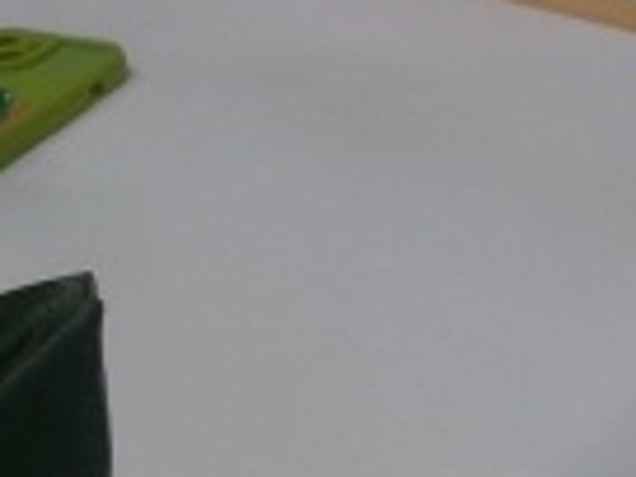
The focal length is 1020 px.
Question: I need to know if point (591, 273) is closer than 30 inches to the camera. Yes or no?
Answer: yes

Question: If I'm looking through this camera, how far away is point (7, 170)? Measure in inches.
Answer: Around 15.9 inches.

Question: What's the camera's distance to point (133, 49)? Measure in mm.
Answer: Depth: 503 millimeters.

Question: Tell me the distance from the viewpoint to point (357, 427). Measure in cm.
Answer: I'd estimate 26.9 centimeters.

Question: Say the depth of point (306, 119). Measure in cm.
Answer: 42.8 centimeters.

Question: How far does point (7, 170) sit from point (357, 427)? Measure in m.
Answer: 0.200 meters or so.

